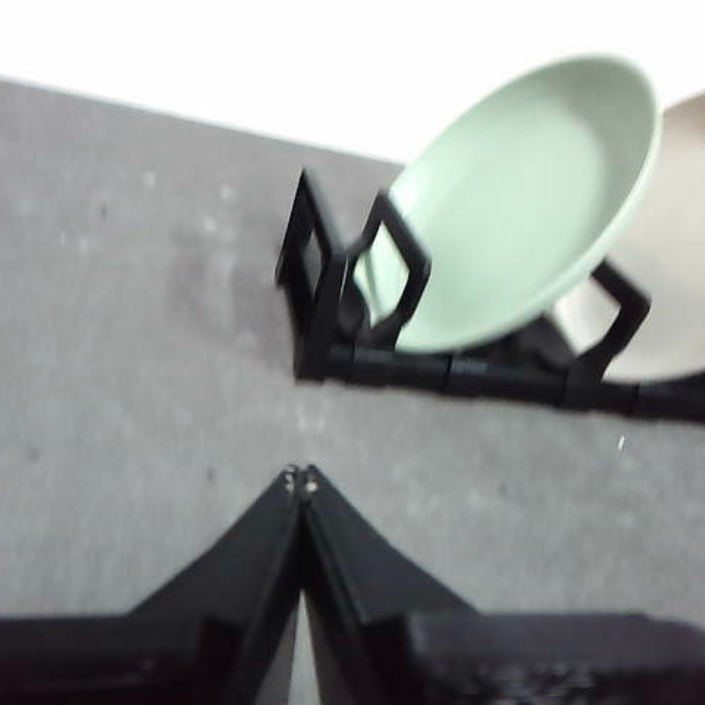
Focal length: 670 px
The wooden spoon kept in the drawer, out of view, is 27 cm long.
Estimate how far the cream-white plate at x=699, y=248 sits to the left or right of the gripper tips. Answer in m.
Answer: The sideways correction needed to align the end effector with the cream-white plate at x=699, y=248 is 0.245 meters to the right.
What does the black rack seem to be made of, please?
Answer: The black rack seems to be made of plastic.
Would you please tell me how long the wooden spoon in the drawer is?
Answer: The wooden spoon in the drawer is 27 cm long.
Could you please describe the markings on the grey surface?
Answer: Mottled, with scattered pale spots
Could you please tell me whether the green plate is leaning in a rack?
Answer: Yes, it is
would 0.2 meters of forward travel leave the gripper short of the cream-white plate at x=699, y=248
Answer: Yes
